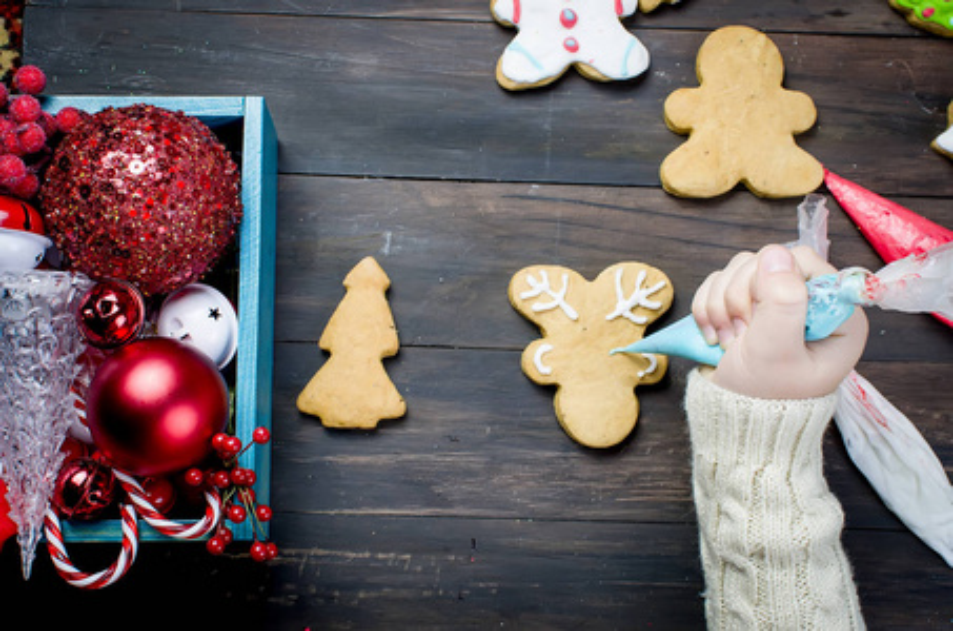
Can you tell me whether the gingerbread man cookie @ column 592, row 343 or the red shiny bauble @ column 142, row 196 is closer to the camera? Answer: The closer one is the red shiny bauble.
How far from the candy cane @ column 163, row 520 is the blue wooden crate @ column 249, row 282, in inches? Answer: Roughly 4.9 inches in a straight line.
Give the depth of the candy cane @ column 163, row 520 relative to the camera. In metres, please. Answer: Roughly 0.553 metres from the viewpoint.
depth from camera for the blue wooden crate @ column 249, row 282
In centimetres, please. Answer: I'd estimate 58.5 centimetres.
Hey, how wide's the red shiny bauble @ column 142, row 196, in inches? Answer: Best guess: 3.6 inches.
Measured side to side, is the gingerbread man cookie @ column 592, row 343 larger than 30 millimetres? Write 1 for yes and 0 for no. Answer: 1
